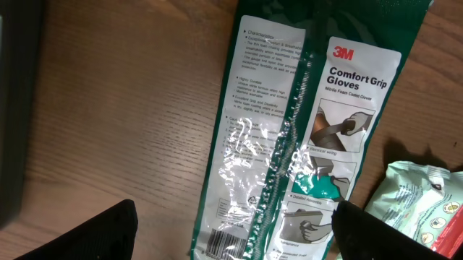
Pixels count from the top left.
What distance lies between the barcode at pixel (x=226, y=248) and the tips of the gripper?
1. 16 cm
2. 32 cm
3. 67 cm
Answer: 1
Tell me the sideways offset of the package at pixel (x=319, y=51) relative to the end effector.
1. left: 7 cm
2. right: 7 cm
Answer: 2
Report the package at pixel (x=319, y=51)'s offset above or below the gripper's aim line in the gripper frame.
1. up: 5 cm
2. down: 5 cm
Answer: 1
